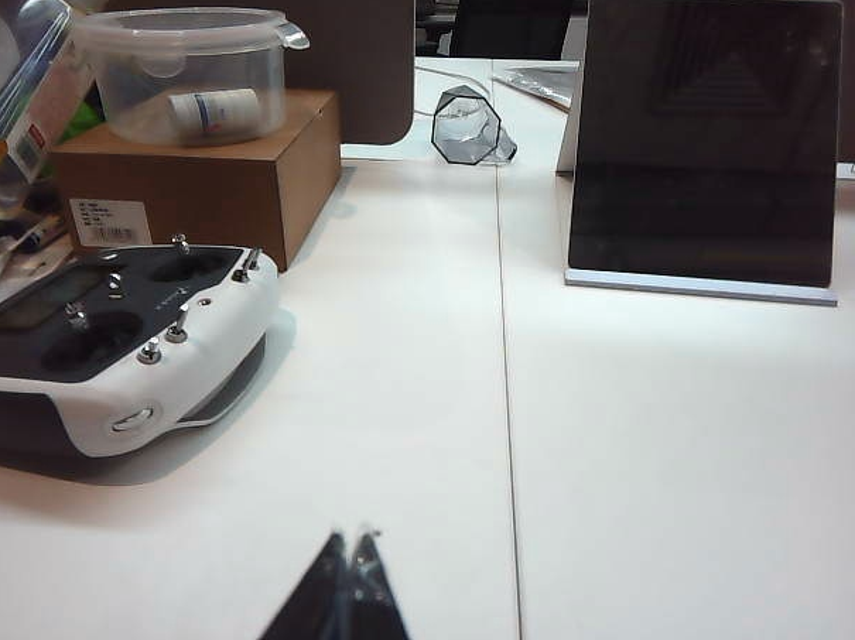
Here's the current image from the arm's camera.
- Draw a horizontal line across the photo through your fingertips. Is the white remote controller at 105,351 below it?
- no
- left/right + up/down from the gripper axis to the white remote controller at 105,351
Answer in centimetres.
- 14.6 centimetres left / 7.0 centimetres down
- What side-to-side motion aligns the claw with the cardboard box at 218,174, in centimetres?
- 14.5 centimetres left
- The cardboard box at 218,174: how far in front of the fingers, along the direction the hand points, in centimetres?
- 36.3 centimetres
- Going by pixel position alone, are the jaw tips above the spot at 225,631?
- yes
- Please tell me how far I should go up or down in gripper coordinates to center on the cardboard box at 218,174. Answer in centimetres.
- 3.4 centimetres down
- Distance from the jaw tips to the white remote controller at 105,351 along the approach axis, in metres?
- 0.178 metres
